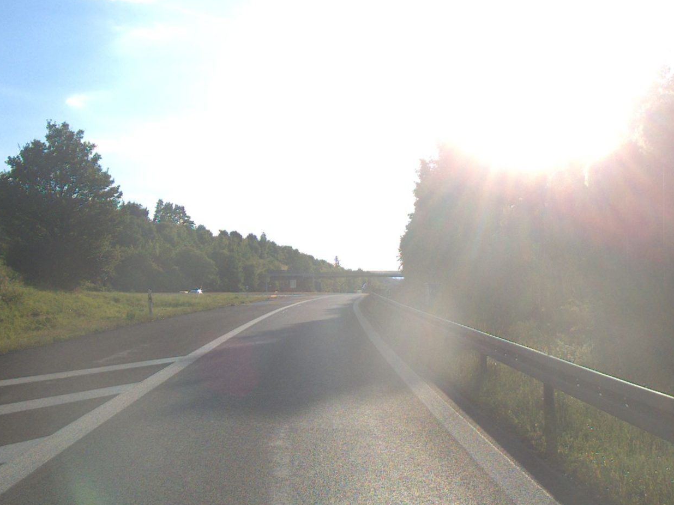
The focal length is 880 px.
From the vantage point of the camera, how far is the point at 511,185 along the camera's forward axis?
57008 mm

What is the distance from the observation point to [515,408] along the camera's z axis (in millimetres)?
9714

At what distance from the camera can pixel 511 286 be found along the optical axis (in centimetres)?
2764

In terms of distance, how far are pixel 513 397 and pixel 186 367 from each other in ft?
19.6

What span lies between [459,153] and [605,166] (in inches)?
1221

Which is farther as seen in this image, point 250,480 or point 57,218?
point 57,218

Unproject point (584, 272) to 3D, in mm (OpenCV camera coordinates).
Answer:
(6216, 490, 22296)

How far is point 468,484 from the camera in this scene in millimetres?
6470

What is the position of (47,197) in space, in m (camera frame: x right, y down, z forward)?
(-13.13, -2.38, 39.77)

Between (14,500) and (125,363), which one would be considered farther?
(125,363)

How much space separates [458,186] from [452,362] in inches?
1715

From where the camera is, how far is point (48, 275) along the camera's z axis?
136 ft

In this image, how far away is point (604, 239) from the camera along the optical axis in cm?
2800

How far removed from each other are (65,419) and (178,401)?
1.56 meters

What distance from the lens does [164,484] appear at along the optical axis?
629 cm

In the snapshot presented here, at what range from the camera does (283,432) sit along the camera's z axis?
867cm

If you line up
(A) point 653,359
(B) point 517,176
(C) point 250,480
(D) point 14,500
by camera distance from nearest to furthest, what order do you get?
1. (D) point 14,500
2. (C) point 250,480
3. (A) point 653,359
4. (B) point 517,176

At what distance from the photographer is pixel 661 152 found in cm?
1971

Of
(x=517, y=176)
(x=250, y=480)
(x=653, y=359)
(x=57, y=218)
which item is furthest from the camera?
(x=517, y=176)

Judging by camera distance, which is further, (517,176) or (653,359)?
(517,176)

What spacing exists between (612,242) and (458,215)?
3066cm

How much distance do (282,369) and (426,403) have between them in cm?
418

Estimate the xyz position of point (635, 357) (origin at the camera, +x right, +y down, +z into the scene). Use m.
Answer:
(4.79, 1.61, 14.19)
